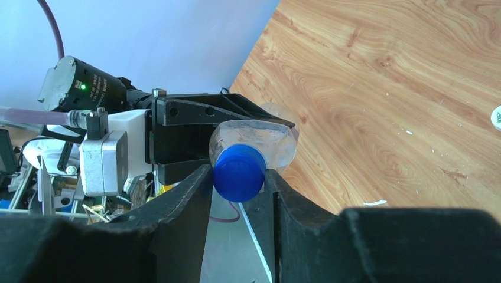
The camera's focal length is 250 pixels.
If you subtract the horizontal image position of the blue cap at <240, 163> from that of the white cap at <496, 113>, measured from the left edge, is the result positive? yes
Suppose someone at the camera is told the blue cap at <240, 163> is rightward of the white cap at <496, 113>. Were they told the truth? no
